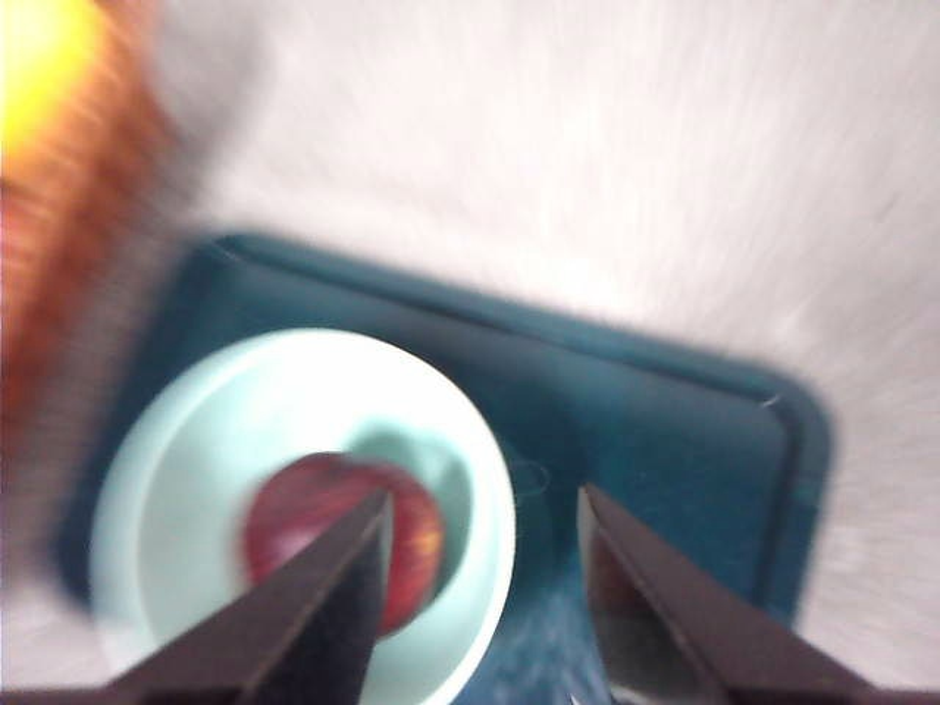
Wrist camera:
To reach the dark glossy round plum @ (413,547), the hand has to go left.
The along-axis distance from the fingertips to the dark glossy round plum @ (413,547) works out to 5.9 centimeters.
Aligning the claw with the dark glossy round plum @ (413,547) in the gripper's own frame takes 2.1 centimeters to the left and 5.4 centimeters down.
